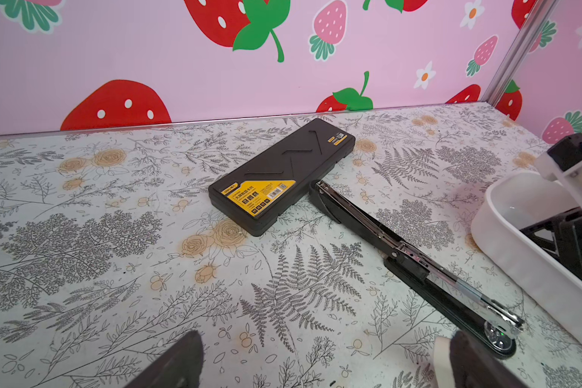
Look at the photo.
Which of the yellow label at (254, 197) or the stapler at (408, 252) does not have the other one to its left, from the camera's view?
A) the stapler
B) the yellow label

B) the yellow label

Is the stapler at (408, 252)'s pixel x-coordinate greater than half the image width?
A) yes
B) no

A) yes

